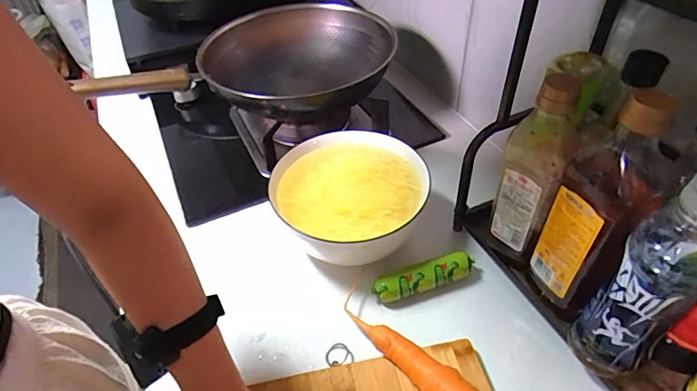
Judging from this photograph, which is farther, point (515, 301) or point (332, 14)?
point (332, 14)

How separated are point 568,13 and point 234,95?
0.426 metres

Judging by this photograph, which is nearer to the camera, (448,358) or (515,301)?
(448,358)

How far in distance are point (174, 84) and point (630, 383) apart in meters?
0.660

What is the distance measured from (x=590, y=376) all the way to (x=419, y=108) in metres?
0.516

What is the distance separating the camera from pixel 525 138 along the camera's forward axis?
1.447ft

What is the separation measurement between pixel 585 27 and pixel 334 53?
0.407 meters

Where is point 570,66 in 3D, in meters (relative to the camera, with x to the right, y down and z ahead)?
(0.235, -0.137, 0.467)

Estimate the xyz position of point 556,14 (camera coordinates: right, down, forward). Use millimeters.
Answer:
(235, -205, 500)

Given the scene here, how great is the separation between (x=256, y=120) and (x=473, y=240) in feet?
1.370

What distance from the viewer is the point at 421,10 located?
0.793 metres

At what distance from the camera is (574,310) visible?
1.580 ft

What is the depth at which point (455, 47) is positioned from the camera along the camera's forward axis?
2.490 ft

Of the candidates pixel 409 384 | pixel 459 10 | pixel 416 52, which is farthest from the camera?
pixel 416 52

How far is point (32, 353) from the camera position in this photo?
1.060 feet

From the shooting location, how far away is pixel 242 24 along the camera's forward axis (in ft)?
2.469

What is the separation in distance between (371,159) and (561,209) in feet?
0.860

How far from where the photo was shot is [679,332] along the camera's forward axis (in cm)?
41.5

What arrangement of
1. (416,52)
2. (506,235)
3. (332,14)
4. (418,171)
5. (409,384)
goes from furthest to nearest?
(416,52) > (332,14) > (418,171) > (506,235) > (409,384)

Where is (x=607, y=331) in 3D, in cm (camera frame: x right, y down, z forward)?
(23.4, 12.3, 40.1)

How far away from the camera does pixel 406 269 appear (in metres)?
0.533

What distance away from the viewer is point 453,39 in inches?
29.66

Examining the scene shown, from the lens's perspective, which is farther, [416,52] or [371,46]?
[416,52]
